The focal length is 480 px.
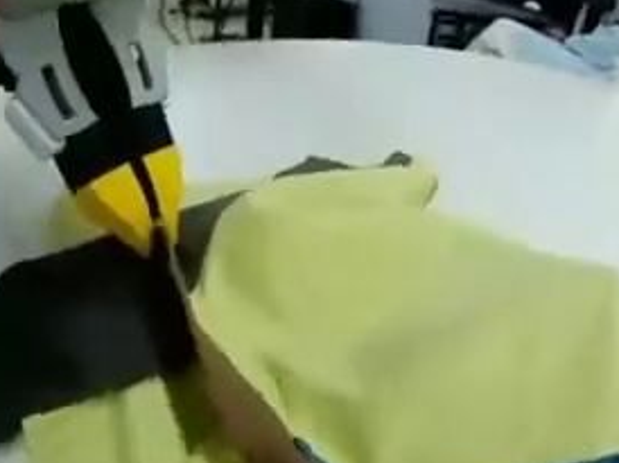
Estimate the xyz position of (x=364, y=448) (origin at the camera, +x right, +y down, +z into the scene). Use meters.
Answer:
(0.019, 0.073, 0.150)

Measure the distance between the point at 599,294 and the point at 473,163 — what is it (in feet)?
0.811

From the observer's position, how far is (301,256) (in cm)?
21.2

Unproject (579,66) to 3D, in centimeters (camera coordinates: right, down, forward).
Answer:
(107.8, -72.6, 166.1)

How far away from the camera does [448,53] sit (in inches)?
28.23

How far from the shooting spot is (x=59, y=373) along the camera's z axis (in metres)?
0.166

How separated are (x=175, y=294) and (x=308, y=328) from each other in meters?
0.061

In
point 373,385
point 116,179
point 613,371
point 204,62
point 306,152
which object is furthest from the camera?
point 204,62

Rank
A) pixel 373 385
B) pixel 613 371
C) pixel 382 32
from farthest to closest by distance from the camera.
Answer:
pixel 382 32
pixel 373 385
pixel 613 371

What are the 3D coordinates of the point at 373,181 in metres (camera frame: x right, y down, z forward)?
(0.033, -0.026, 0.246)

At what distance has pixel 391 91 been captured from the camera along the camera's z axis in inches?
19.34

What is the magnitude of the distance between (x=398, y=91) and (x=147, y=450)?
1.447 ft

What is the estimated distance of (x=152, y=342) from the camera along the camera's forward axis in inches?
7.28

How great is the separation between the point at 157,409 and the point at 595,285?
0.166 metres

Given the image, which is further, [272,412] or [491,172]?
[491,172]

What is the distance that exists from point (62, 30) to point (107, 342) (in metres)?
0.140

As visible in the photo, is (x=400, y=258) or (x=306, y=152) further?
(x=306, y=152)

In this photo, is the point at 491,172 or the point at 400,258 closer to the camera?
the point at 400,258

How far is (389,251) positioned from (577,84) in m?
0.787

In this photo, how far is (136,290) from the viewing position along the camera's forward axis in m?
0.203

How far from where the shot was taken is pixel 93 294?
197 mm

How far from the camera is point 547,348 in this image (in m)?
0.144

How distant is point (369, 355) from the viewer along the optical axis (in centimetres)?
18.0
